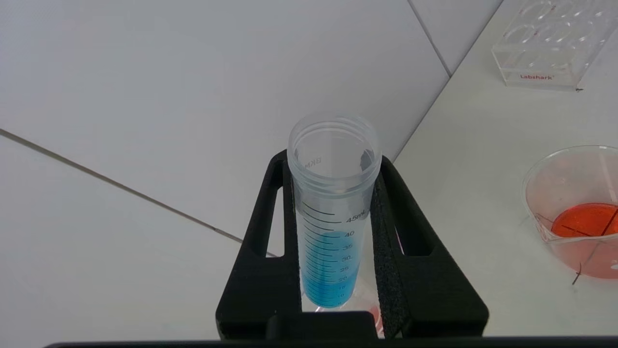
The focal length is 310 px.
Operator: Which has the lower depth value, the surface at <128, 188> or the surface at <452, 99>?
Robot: surface at <128, 188>
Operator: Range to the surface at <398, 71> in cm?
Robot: 45.1
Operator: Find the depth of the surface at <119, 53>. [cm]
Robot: 27.7
